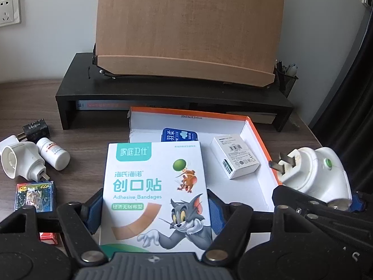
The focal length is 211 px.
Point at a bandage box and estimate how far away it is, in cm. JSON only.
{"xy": [156, 195], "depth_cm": 12.8}
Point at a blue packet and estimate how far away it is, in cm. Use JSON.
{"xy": [178, 135], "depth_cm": 33.8}
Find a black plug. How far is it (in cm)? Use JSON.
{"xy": [36, 128], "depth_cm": 33.1}
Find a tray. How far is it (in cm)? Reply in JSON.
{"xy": [256, 137], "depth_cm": 34.9}
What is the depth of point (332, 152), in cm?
12.8
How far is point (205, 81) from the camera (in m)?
0.40
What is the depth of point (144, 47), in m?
0.35
